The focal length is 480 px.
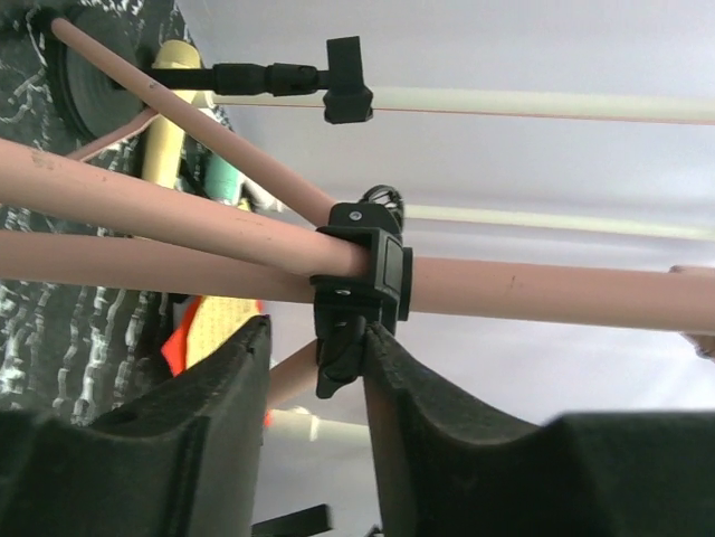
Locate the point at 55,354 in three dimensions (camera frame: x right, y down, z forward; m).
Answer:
(-0.240, 0.068, 0.364)

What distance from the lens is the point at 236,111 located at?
71.5cm

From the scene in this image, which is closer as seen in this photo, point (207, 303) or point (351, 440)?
point (207, 303)

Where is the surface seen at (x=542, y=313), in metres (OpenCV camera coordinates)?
(0.059, 0.015, 0.161)

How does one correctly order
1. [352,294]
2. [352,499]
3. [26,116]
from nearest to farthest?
[352,294]
[26,116]
[352,499]

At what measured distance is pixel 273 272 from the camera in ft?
0.537

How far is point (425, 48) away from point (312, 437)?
1.638ft

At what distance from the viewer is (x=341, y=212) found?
0.178 meters

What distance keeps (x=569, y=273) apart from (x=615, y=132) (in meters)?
0.636

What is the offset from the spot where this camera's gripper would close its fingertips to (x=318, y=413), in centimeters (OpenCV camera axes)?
(-5.2, 22.3, 65.7)

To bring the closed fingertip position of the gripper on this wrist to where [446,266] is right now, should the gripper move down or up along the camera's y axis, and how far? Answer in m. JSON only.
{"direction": "up", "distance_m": 0.020}

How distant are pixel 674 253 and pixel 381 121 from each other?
1.884 feet

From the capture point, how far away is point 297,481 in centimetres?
76.8

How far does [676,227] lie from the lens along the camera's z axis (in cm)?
86.0

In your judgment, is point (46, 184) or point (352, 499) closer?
point (46, 184)

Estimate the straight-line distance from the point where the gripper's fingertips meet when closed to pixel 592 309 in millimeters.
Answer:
89

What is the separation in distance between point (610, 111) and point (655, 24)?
16.2 centimetres

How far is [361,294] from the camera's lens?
0.471ft

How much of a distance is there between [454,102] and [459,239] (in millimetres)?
440

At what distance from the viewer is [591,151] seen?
2.395 ft

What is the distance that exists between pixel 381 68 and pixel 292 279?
0.521m

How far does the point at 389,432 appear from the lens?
3.72 inches

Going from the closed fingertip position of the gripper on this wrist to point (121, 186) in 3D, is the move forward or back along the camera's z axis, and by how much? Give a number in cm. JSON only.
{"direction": "back", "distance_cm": 4.1}

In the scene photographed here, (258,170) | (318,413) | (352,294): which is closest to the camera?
(352,294)

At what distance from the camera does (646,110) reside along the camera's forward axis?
1.506 ft

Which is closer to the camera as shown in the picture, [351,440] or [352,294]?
[352,294]

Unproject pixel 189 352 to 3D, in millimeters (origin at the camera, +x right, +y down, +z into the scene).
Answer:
(-190, 95, 531)
